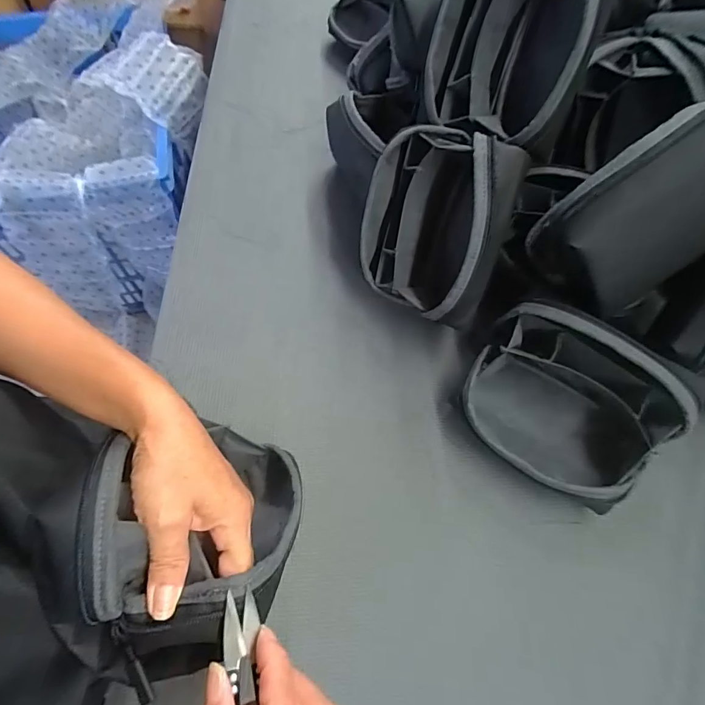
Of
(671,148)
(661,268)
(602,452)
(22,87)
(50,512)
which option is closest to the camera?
(50,512)

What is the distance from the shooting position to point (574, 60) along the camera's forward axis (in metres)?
0.342

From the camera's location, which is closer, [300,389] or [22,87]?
[300,389]

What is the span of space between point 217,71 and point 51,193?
482 millimetres

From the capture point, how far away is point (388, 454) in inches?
20.09

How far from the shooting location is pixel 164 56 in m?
1.127

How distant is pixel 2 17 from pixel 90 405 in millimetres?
2275

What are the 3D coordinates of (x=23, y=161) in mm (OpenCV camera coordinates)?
(-900, -525, 1190)

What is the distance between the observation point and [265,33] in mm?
869

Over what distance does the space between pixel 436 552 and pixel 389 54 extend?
585mm

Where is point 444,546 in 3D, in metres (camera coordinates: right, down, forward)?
(0.106, 0.223, 0.507)

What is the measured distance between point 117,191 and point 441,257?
920 millimetres

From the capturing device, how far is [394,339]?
1.566ft

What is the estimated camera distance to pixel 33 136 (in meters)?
1.188

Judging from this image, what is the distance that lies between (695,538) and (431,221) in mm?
427

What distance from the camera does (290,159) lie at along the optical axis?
0.631m

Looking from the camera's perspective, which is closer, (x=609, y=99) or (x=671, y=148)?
(x=671, y=148)

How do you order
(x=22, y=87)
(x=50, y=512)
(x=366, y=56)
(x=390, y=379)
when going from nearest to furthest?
(x=50, y=512), (x=390, y=379), (x=366, y=56), (x=22, y=87)

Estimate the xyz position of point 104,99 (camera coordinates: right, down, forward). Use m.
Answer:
(-0.851, -0.869, 1.485)

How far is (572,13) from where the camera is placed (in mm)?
384

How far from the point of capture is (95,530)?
0.228 meters

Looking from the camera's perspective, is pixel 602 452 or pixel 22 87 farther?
pixel 22 87

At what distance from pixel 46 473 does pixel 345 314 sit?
0.310 meters
